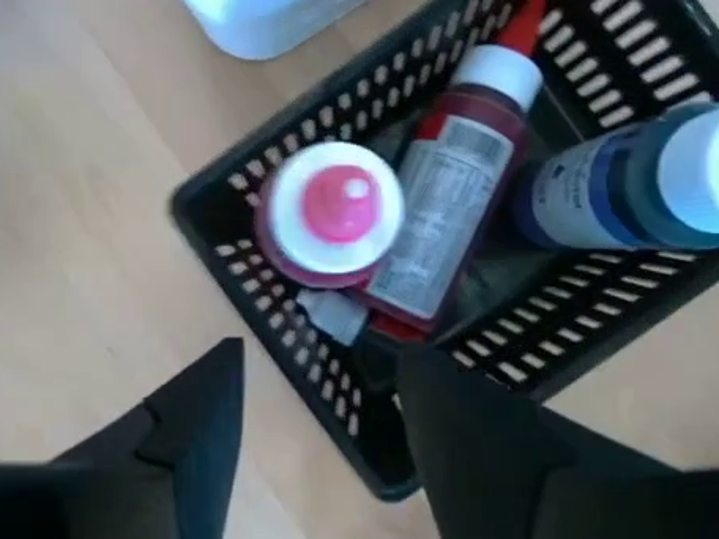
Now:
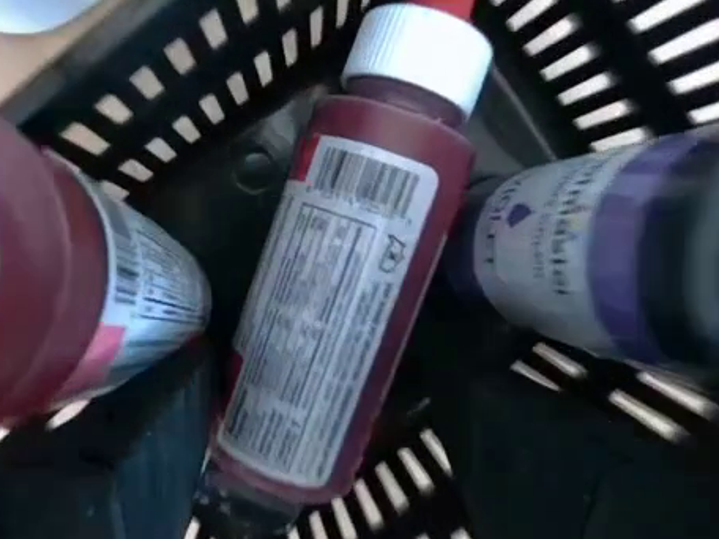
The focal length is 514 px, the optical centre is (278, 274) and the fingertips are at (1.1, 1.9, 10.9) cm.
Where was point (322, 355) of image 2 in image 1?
[443, 240]
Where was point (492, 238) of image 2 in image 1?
[544, 187]
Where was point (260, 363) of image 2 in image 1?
[404, 244]
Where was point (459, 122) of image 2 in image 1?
[521, 114]
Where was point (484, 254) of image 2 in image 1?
[539, 197]
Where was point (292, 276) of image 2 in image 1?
[428, 194]
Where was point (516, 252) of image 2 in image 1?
[556, 191]
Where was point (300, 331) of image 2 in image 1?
[432, 226]
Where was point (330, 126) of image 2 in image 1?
[452, 110]
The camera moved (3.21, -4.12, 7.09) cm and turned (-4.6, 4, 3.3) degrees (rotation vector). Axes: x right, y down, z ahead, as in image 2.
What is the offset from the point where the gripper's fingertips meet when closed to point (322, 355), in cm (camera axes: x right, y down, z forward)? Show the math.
In image 1: (443, 240)
Lens distortion: small
With the camera's turn undone = (443, 240) rotated by (4.6, -4, -3.3) degrees = (402, 191)
Disparity in y = 191 - 355 = -164 px
Pixels from centre = 191 - 274 = -83 px
Depth = (focal length · move down - pixels from centre · move ahead) / disparity = (514 · (-4.12) - (-83) · 7.09) / (-164) = (-2117.68 - (-588.47)) / (-164) = -1529.21 / (-164) = 9.3 cm
Right of the camera = (x - centre x) · depth / focal length = (322 - 278) · 9.3 / 514 = 0.8 cm
Down from the camera = (y - centre y) · depth / focal length = (355 - 274) · 9.3 / 514 = 1.5 cm
Offset = (right, down, depth) - fingertips = (0.8, 1.5, 9.3) - (1.1, 1.9, 10.9) = (-0.3, -0.4, -1.6) cm
Would closing now pinch that exact spot? yes
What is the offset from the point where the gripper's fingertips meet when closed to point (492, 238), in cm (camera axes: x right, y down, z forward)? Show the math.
In image 1: (544, 187)
Lens distortion: small
With the camera's turn undone = (544, 187) rotated by (4.6, -4, -3.3) degrees = (498, 133)
Disparity in y = 133 - 238 = -105 px
Pixels from centre = 133 - 274 = -141 px
Depth = (focal length · move down - pixels from centre · move ahead) / disparity = (514 · (-4.12) - (-141) · 7.09) / (-105) = (-2117.68 - (-999.69)) / (-105) = -1117.99 / (-105) = 10.6 cm
Right of the camera = (x - centre x) · depth / focal length = (492 - 278) · 10.6 / 514 = 4.4 cm
Down from the camera = (y - centre y) · depth / focal length = (238 - 274) · 10.6 / 514 = -0.7 cm
Offset = (right, down, depth) - fingertips = (4.4, -0.7, 10.6) - (1.1, 1.9, 10.9) = (3.3, -2.6, -0.3) cm
Would closing now pinch that exact spot? no
